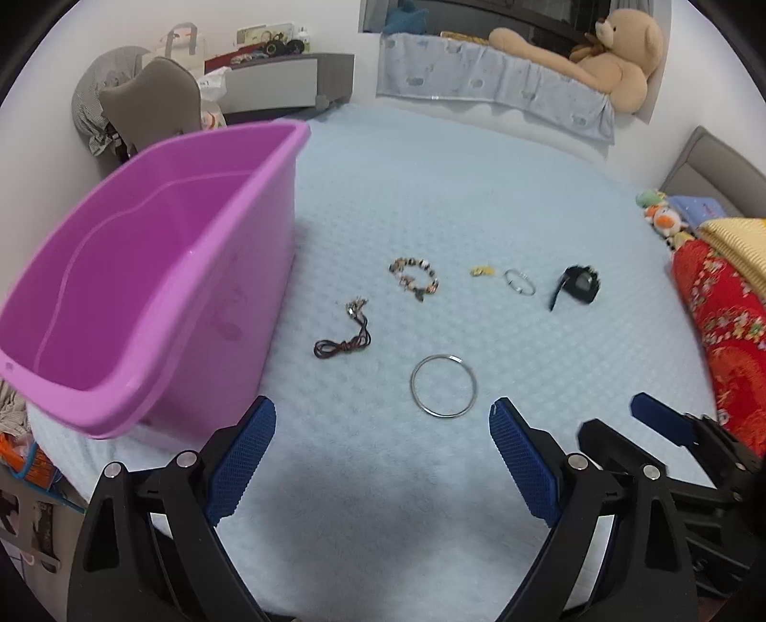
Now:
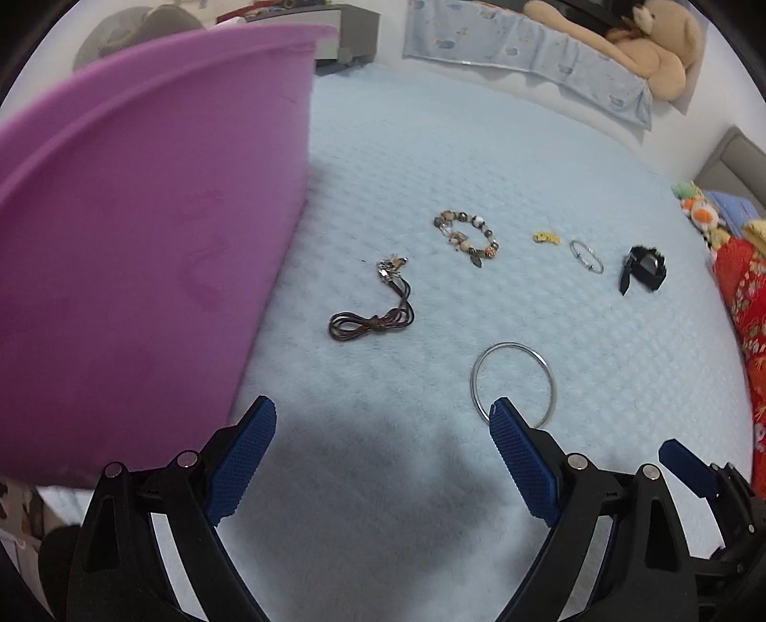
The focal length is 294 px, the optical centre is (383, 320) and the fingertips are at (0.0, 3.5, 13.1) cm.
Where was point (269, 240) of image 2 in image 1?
[271, 290]
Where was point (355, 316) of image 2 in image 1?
[330, 342]
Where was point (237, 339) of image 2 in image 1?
[254, 360]
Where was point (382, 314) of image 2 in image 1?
[349, 339]
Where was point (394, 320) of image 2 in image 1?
[357, 343]
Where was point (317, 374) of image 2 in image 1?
[307, 380]
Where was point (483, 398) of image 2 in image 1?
[420, 394]
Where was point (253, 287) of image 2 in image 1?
[261, 324]
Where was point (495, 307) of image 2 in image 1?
[431, 330]
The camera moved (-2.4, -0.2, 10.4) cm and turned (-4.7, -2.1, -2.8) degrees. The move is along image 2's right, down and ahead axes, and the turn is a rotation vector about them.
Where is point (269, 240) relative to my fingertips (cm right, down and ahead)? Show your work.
Match in image 1: (271, 290)
Lens distortion: too large to triangulate
Depth by eye ≈ 19.3 cm
Right of the camera ≈ -8.1 cm
Down from the camera ≈ -5.7 cm
Offset = (right, down, depth) - fingertips = (-8.1, -5.7, 19.3) - (0.0, 3.5, 13.1) = (-8.1, -9.2, 6.2) cm
Between the fingers? no
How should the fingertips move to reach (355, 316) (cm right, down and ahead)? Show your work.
Match in image 1: (330, 342)
Lens distortion: small
Without the rotation = (330, 342) rotated by (4.7, 2.1, 2.8) degrees = (341, 315)
Shift in x = 341 - 355 = -14 px
Pixels from centre = 341 - 383 = -42 px
Depth = (focal length × move right - pixels from centre × move ahead) / shift = (294 × (-2.4) - (-42) × 10.4) / (-14) = (-705.6 - (-436.8)) / (-14) = -268.8 / (-14) = 19.2 cm
Right of the camera = (x - centre x) × depth / focal length = (355 - 383) × 19.2 / 294 = -1.8 cm
Down from the camera = (y - centre y) × depth / focal length = (316 - 320) × 19.2 / 294 = -0.3 cm
Offset = (right, down, depth) - fingertips = (-1.8, -0.3, 19.2) - (0.0, 3.5, 13.1) = (-1.8, -3.8, 6.1) cm
Between the fingers? no
